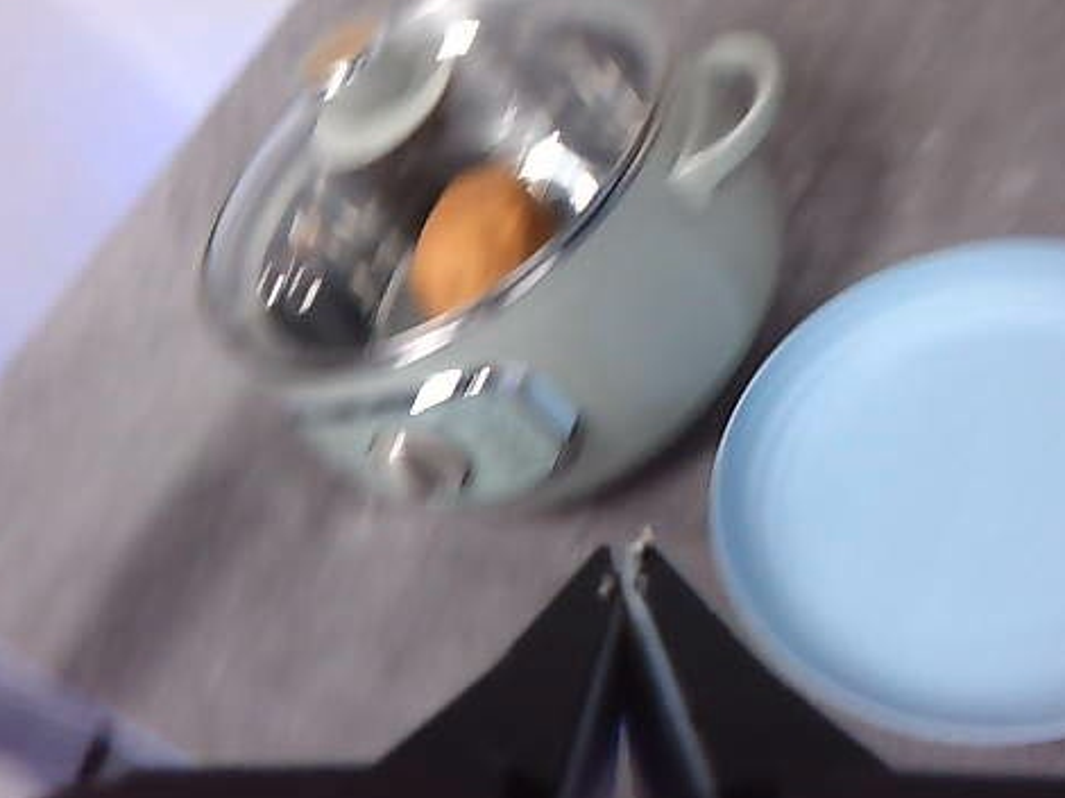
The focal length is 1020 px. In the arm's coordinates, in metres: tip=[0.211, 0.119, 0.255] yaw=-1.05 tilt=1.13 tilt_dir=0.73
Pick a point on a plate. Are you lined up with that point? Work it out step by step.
Plate: pixel (1011, 479)
Spot straight below the gripper: below the picture
Error right in the picture ≈ 0.053 m
Error up in the picture ≈ 0.151 m
Picture right, in the arm's axes = (cos(yaw), sin(yaw)) = (cos(-1.05), sin(-1.05)) = (0.498, -0.867)
Picture up, in the arm's axes = (-sin(yaw), cos(yaw)) = (0.867, 0.498)
Move = error right × picture right + error up × picture up = 0.053 × (0.498, -0.867) + 0.151 × (0.867, 0.498) = (0.157, 0.029) m
Goal = tip + move = (0.211, 0.119) + (0.157, 0.029) = (0.368, 0.148) m
Distance to move = √(0.157² + 0.029²) = 0.160 m
Lined up (within 0.02 m)? 0.160 ≥ 0.02, so no
